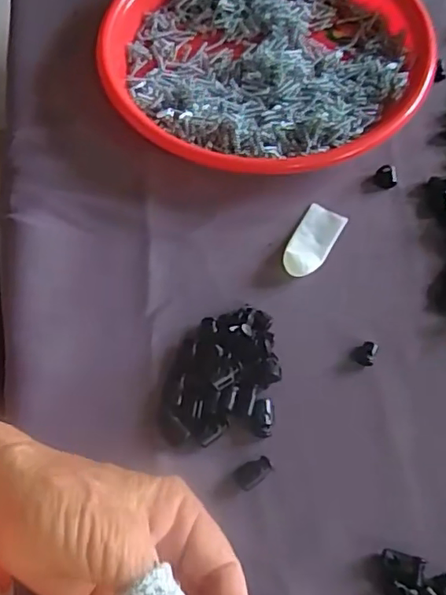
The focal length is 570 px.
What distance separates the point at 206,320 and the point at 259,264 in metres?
0.053

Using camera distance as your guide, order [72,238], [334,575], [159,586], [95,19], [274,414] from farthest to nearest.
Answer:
1. [95,19]
2. [72,238]
3. [274,414]
4. [334,575]
5. [159,586]

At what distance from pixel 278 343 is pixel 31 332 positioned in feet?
0.502

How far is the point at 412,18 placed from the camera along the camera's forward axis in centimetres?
43.4

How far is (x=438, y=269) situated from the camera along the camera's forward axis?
0.364m

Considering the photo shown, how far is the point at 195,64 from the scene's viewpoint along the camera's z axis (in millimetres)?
438

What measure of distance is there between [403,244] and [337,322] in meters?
0.073

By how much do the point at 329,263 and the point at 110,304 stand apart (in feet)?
0.465

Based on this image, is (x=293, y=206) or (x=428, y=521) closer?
(x=428, y=521)

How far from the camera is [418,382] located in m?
0.333

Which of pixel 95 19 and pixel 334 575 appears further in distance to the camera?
pixel 95 19

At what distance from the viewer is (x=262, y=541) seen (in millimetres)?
296

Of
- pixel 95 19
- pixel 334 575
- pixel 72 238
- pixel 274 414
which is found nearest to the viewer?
pixel 334 575

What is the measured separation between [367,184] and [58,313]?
8.82 inches

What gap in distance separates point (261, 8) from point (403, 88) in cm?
13.5

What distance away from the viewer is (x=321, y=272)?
0.365 meters

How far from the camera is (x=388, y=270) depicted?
365mm

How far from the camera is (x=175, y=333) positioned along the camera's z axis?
1.142 feet

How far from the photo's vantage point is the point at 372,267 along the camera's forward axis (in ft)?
1.203

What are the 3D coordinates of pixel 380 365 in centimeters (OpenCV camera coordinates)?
(9.2, 4.0, 33.7)

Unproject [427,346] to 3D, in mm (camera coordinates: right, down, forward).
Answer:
(122, 30, 343)

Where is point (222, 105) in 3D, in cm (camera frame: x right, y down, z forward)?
(-0.1, -13.6, 41.1)

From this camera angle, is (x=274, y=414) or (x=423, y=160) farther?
(x=423, y=160)
